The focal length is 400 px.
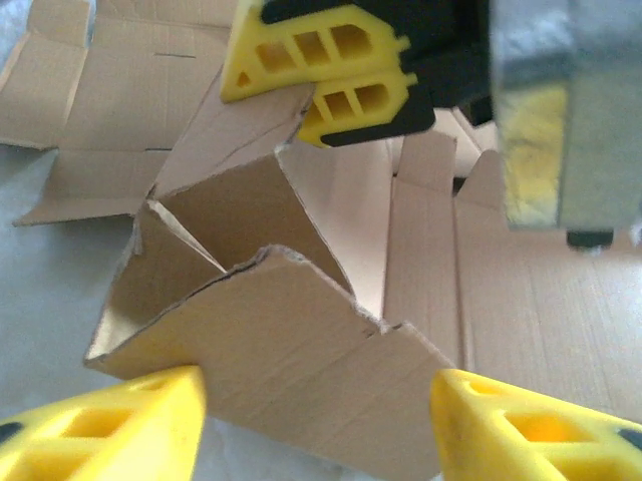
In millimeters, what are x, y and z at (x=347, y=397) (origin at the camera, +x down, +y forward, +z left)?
(41, 105, -9)

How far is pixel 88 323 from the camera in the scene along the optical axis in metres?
0.20

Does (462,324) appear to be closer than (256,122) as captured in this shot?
No

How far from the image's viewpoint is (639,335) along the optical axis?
26.6cm

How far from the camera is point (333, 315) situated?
8.5 centimetres

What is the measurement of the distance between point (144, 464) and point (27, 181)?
0.827ft

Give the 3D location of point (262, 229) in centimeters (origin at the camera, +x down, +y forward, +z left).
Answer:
(-0.4, 10.7, 1.4)

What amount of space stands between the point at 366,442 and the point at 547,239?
10.40 inches

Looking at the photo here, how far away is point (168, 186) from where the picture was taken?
0.11m

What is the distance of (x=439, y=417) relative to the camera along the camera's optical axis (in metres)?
0.09

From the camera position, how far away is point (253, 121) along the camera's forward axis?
0.379ft

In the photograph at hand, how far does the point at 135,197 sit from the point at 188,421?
0.21m

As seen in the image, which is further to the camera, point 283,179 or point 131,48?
point 131,48

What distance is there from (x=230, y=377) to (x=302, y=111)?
2.88 inches

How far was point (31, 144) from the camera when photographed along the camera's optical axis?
27.0cm

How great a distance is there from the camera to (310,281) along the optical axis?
0.08m

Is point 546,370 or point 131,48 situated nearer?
point 546,370

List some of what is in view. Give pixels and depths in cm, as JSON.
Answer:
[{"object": "raised wall panel", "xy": [291, 341], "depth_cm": 8.9}]
